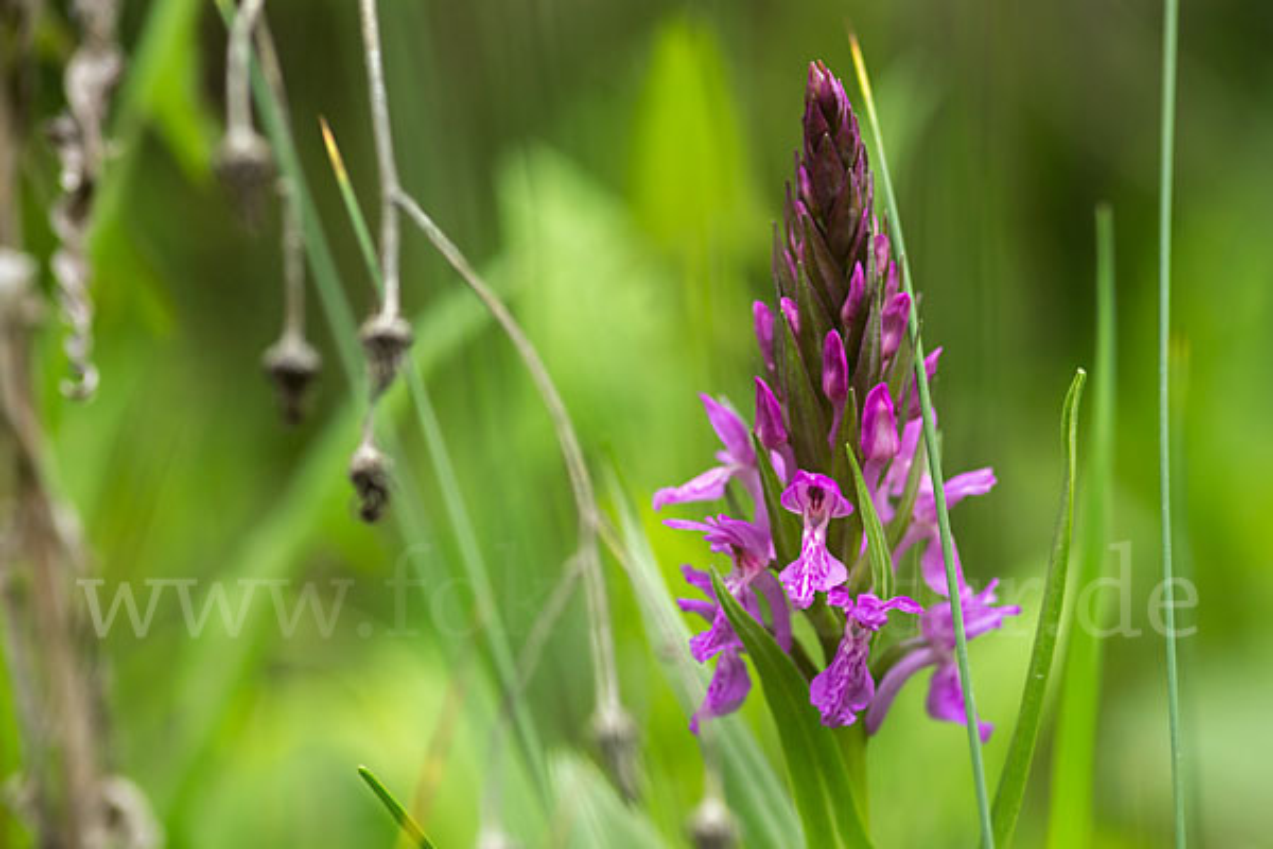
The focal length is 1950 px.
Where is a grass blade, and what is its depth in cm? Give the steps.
Pixel: (932, 455)
Opposite edges: (849, 35), (989, 843)
Span in the image = √((989 - 849)² + (843 - 35)²) = 820 px
Actual span ≈ 9.3 cm
Distance from the camera = focal length · actual span / span in the image = 1950 · 9.3 / 820 = 22.1 cm
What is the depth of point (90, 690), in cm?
31.9
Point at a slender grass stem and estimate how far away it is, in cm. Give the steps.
Pixel: (567, 448)
Opposite edges: (402, 194), (618, 699)
Span in the image = √((618 - 402)² + (699 - 194)²) = 549 px
Actual span ≈ 7.3 cm
Distance from the camera = focal length · actual span / span in the image = 1950 · 7.3 / 549 = 25.9 cm
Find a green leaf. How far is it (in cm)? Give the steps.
Pixel: (1093, 555)
Opposite edges: (1068, 841), (1112, 217)
Span in the image = √((1112 - 1068)² + (841 - 217)²) = 626 px
Actual span ≈ 8.9 cm
Distance from the camera = focal length · actual span / span in the image = 1950 · 8.9 / 626 = 27.7 cm
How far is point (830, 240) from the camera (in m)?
0.23
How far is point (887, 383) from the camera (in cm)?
23.3
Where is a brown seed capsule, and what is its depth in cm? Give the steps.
Pixel: (618, 748)
Opposite edges: (607, 707), (633, 801)
Span in the image = √((633 - 607)² + (801 - 707)²) = 98 px
Actual span ≈ 1.2 cm
Distance from the camera = focal length · actual span / span in the image = 1950 · 1.2 / 98 = 23.9 cm
